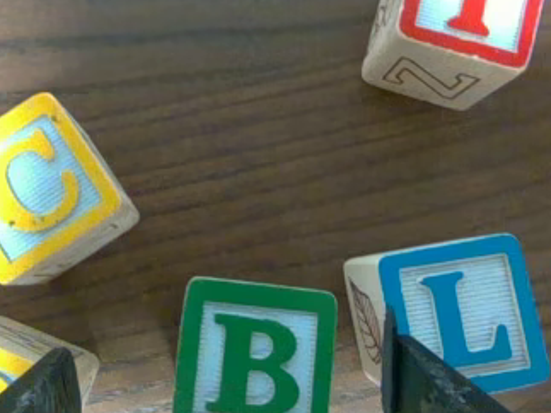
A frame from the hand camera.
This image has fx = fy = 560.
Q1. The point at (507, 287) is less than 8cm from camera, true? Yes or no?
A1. no

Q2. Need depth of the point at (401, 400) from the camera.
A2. 9.2cm

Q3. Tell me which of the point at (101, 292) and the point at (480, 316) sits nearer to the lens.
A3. the point at (480, 316)

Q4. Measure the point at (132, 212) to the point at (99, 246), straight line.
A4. 1.3cm

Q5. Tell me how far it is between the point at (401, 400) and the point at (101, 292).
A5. 7.8cm

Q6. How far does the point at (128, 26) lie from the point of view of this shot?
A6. 14.6cm

